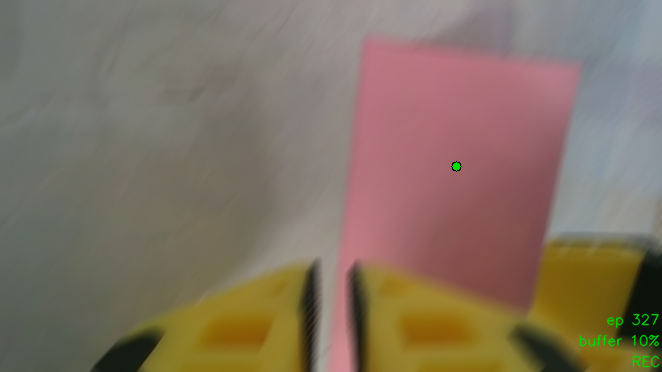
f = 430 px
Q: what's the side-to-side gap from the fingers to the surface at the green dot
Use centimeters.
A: Approximately 4 centimeters right.
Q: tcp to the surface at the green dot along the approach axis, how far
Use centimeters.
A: 4 centimeters forward.
